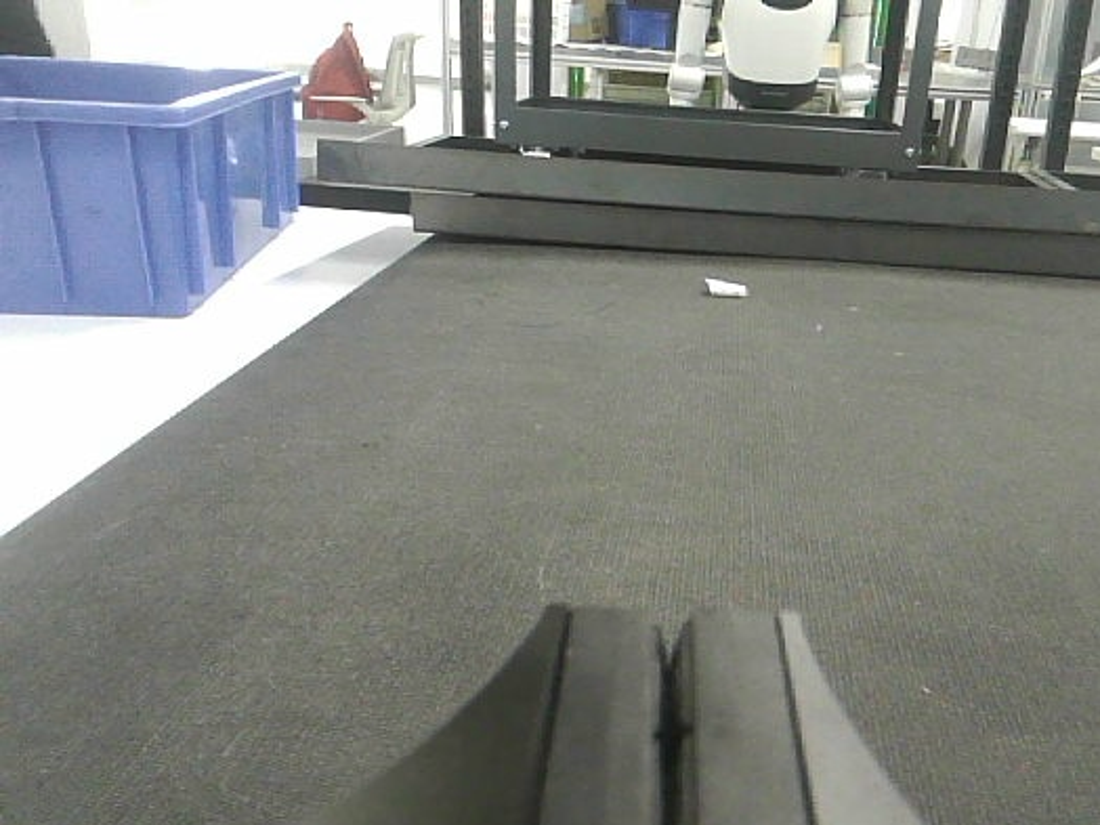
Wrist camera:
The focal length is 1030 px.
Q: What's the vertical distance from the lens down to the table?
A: 21.2 centimetres
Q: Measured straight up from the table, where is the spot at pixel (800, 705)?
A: 15.3 centimetres
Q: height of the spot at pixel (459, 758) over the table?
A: 15.4 centimetres
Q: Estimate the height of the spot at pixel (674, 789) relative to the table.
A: 15.4 centimetres
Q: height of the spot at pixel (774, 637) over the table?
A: 15.3 centimetres
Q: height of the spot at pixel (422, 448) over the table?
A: 0.0 centimetres
